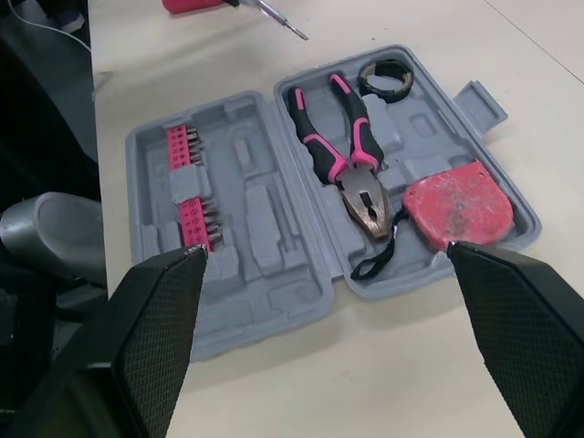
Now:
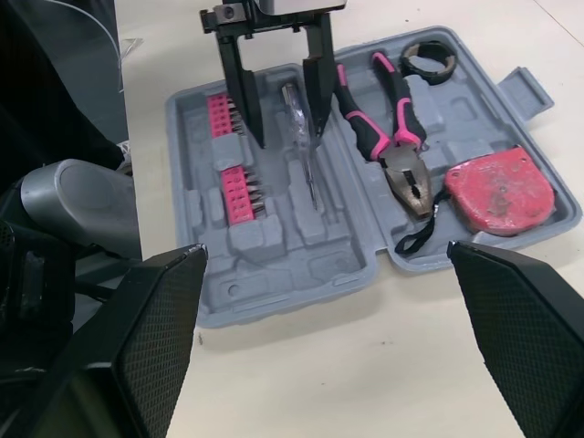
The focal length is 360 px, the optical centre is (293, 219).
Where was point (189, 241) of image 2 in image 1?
hidden
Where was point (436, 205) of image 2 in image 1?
[395, 226]
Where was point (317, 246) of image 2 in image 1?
[275, 276]
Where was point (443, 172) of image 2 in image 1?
[402, 190]
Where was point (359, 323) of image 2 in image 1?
[319, 354]
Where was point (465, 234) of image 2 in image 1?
[427, 253]
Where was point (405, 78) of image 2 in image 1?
[362, 98]
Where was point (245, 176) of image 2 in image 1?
[203, 207]
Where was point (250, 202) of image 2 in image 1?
[207, 233]
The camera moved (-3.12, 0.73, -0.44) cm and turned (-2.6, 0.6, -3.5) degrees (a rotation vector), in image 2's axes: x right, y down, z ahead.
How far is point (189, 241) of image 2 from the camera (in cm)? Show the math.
In image 1: hidden, so can't triangulate
Estimated depth ≈ 23.6 cm
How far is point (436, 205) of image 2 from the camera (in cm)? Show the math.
In image 1: (395, 226)
Lens distortion: small
Without the rotation = (395, 226) rotated by (2.6, -0.6, 3.5) degrees = (391, 216)
Shift in x = 391 - 436 = -45 px
Pixels from centre = 391 - 293 = 98 px
Depth = (focal length · move right - pixels from centre · move ahead) / shift = (360 · (-3.12) - 98 · (-0.44)) / (-45) = (-1123.2 - (-43.12)) / (-45) = -1080.08 / (-45) = 24.0 cm
